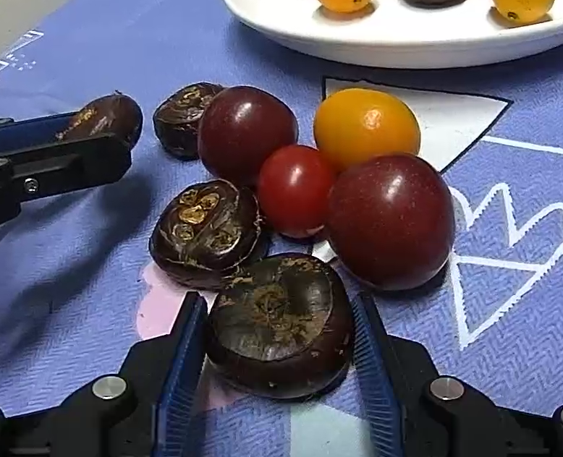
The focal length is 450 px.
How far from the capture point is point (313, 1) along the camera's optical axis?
258 mm

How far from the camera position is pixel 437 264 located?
0.383ft

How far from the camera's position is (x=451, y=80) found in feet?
0.61

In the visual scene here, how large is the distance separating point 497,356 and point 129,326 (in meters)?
0.12

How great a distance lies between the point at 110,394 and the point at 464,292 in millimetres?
103

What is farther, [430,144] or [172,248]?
[430,144]

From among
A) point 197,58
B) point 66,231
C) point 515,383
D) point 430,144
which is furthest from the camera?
point 197,58

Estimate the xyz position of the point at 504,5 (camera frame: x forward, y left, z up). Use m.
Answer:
(0.183, -0.113, 0.110)

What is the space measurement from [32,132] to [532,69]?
0.756 ft

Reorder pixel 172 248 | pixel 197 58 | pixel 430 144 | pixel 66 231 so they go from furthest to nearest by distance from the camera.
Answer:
1. pixel 197 58
2. pixel 66 231
3. pixel 430 144
4. pixel 172 248

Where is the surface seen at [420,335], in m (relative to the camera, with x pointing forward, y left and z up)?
(0.124, -0.041, -0.032)

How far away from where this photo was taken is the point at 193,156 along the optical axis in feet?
0.66

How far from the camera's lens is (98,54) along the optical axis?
321 millimetres

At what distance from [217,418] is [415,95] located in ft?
0.51

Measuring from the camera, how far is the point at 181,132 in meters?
0.19

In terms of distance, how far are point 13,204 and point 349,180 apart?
10.5cm

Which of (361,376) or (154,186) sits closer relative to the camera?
(361,376)

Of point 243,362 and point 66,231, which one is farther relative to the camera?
point 66,231

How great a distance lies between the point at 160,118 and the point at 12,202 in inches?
3.56

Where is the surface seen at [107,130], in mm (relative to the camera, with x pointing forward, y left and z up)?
(155, 65, 36)

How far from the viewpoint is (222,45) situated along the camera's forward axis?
0.27 m

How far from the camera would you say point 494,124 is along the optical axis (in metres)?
0.17

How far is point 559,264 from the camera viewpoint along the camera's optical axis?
0.402 ft
